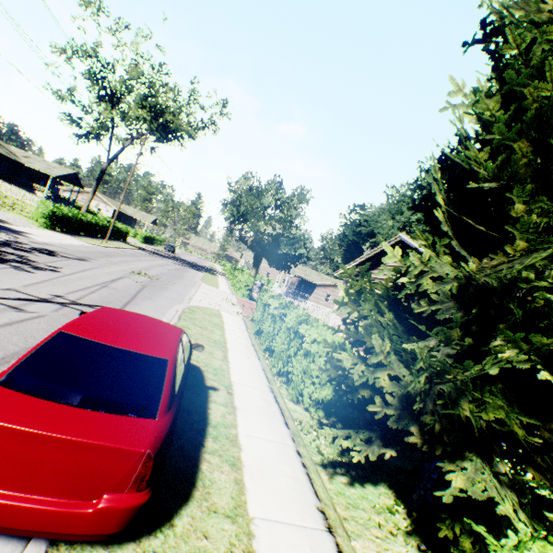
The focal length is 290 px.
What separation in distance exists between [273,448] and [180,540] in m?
2.45

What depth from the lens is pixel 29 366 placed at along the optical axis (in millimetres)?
2933

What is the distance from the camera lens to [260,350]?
11486mm

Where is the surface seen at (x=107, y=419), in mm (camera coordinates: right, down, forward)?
(-1568, 1331, 2743)

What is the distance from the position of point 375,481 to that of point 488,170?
5.80m

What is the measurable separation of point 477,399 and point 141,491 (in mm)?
3807

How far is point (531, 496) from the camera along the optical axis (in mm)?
3758

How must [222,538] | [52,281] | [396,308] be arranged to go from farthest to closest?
[52,281]
[396,308]
[222,538]

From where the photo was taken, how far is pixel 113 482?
255 cm

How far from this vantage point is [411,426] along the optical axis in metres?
4.20

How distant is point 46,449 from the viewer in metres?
2.40

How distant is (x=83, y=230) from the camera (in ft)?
97.4

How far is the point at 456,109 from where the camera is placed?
5326 mm

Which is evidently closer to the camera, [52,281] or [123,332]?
[123,332]

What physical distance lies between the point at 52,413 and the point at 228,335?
9.44 metres

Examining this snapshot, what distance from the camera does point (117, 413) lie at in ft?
9.40

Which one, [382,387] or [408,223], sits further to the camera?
[408,223]

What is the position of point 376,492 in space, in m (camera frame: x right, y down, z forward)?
(1.79, 3.87, 5.27)

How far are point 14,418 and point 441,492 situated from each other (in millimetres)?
4291

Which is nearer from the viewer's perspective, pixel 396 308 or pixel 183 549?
pixel 183 549

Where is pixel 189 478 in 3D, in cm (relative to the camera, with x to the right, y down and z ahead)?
(-114, 265, 387)

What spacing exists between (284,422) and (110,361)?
14.2 ft

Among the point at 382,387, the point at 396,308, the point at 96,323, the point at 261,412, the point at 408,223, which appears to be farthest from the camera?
the point at 408,223
